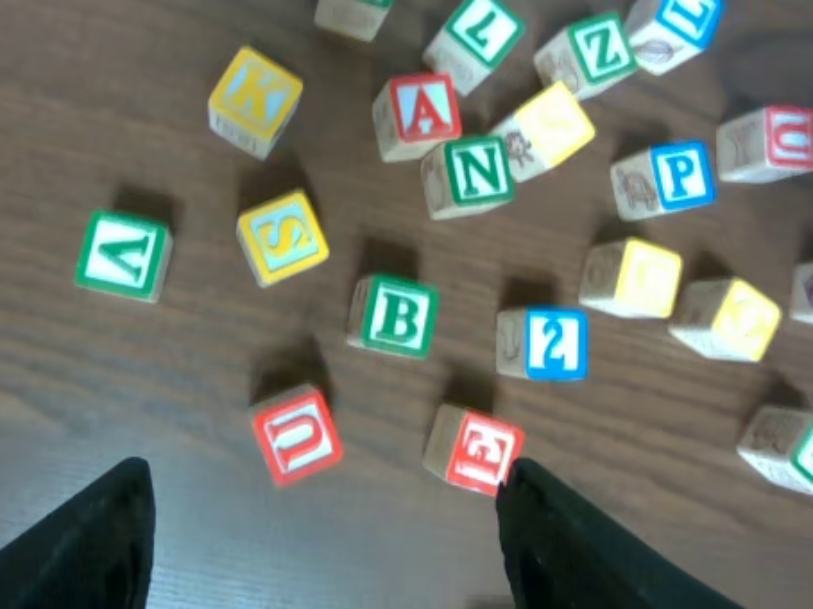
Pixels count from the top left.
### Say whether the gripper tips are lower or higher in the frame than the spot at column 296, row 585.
Higher.

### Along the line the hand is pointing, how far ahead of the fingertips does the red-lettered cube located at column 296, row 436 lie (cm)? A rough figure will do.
11 centimetres.

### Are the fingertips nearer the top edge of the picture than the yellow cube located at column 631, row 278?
No.

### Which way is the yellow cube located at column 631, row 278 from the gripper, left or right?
Right.

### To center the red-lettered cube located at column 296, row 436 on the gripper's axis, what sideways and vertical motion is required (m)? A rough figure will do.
0.01 metres left, 0.09 metres down.

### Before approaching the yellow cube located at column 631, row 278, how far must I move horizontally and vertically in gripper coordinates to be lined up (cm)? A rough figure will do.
14 centimetres right, 4 centimetres down.

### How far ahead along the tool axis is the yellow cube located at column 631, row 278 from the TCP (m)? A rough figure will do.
0.17 metres.

